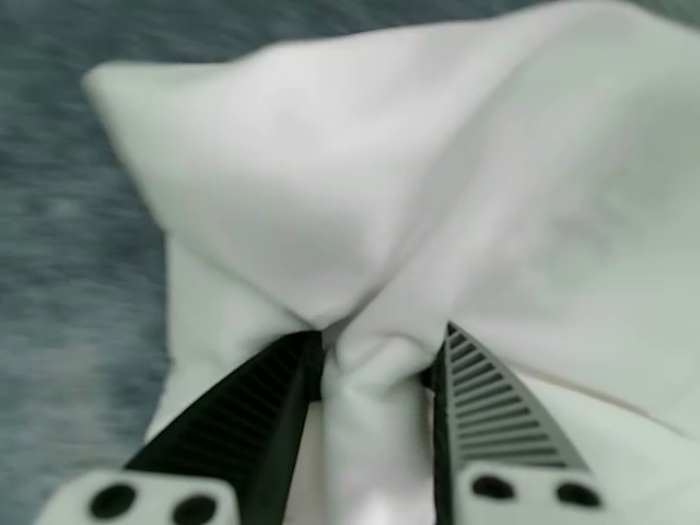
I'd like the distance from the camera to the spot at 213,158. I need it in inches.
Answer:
Approx. 4.8 in.
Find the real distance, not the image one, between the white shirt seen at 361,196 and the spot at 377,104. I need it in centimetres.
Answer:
Approx. 2.2 cm.
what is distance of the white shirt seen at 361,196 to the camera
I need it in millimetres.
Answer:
Approx. 121 mm.
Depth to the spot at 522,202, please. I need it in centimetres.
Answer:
Approx. 12.5 cm.
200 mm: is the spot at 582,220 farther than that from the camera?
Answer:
No.
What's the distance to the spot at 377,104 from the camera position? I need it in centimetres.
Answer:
Approx. 11.9 cm.
